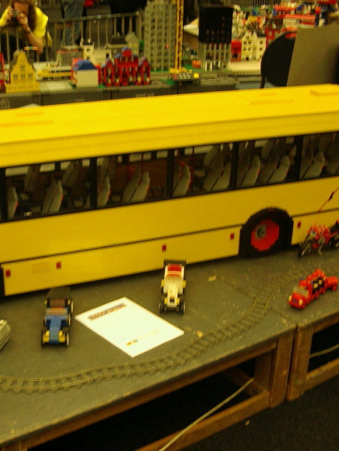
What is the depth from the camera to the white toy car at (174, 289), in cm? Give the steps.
Opposite edges: (174, 260), (171, 310)
True span across the line of sight ≈ 16.7 cm
Span in pixels = √((174 − 171)² + (310 − 260)²) = 50 px
Focal length ≈ 660 px
Distance from the camera = focal length × true span / span in pixels = 660 × 16.7 / 50 = 220.4 cm
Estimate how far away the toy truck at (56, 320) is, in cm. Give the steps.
Opposite edges: (61, 287), (54, 344)
True span across the line of sight ≈ 18.0 cm
Span in pixels = √((61 − 54)² + (344 − 287)²) = 57 px
Distance from the camera = focal length × true span / span in pixels = 660 × 18.0 / 57 = 208.4 cm
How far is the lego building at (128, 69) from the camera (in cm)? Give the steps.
Opposite edges: (101, 67), (150, 66)
True span across the line of sight ≈ 26.2 cm
Span in pixels = √((150 − 101)² + (67 − 66)²) = 49 px
Distance from the camera = focal length × true span / span in pixels = 660 × 26.2 / 49 = 352.9 cm
